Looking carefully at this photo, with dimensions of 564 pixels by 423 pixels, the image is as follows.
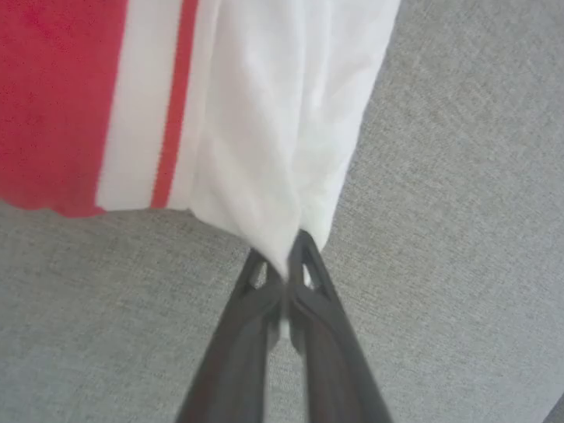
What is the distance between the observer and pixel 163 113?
98 millimetres

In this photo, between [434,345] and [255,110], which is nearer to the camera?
[255,110]

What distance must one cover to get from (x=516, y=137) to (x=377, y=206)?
66 millimetres

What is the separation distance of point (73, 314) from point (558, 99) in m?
0.191

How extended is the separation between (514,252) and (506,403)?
105mm

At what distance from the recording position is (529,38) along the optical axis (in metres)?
0.136

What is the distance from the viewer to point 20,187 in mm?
93

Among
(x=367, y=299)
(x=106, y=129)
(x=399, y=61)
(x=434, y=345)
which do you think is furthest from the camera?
(x=434, y=345)

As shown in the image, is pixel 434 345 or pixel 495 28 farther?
pixel 434 345

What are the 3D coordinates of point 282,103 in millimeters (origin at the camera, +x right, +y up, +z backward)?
(0, 28, -99)

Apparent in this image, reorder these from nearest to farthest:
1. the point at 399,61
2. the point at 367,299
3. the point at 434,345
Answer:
the point at 399,61, the point at 367,299, the point at 434,345

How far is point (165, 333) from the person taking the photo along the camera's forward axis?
12.1cm

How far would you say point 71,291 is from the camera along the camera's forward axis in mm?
105

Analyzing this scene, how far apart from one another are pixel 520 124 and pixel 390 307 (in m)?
0.086

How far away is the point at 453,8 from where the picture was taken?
0.391 feet

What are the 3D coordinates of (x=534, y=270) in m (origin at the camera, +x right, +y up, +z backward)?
(0.119, -0.028, -0.181)

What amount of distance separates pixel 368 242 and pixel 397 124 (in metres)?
0.041

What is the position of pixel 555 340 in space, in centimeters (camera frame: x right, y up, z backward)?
(15.2, -7.2, -21.5)

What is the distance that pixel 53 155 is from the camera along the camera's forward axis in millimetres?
94

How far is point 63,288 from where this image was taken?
4.11 inches

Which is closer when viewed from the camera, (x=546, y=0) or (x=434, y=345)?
(x=546, y=0)

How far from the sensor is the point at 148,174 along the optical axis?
10.2 centimetres

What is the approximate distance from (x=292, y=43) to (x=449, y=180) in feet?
0.261
